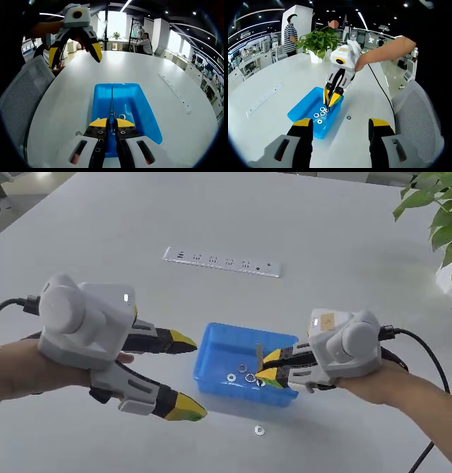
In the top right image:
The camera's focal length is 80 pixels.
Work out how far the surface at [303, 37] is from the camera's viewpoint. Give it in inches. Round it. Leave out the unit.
104
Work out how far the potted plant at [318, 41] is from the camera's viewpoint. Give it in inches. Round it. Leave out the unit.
19
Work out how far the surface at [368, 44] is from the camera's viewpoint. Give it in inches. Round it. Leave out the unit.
189
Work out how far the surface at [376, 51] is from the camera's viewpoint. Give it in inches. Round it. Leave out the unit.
10
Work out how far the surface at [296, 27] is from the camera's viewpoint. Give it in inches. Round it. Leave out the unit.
87
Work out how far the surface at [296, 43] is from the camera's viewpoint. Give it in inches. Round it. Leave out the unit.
21
